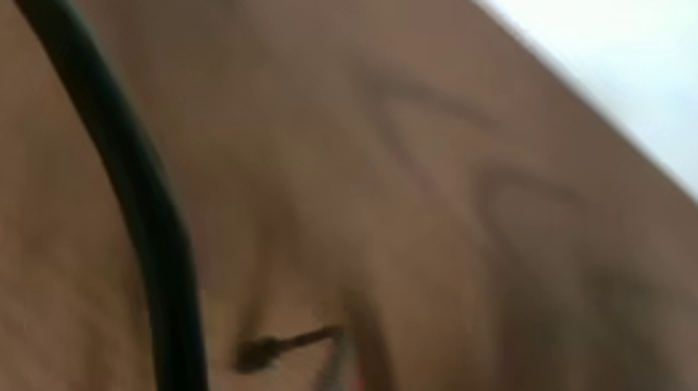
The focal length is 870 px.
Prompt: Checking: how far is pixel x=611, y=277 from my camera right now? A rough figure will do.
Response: ~0.57 m

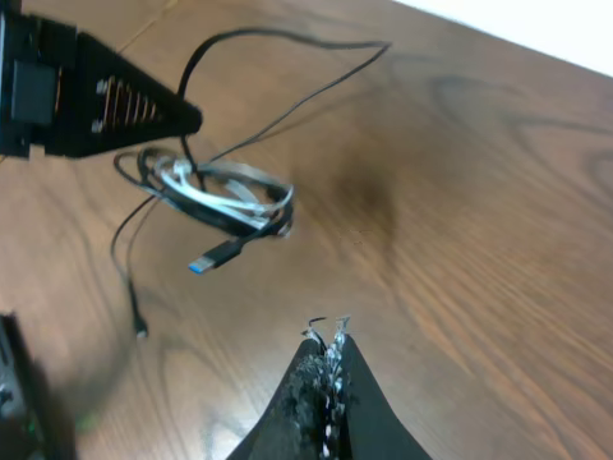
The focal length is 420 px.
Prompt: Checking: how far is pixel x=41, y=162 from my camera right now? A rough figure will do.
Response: ~0.77 m

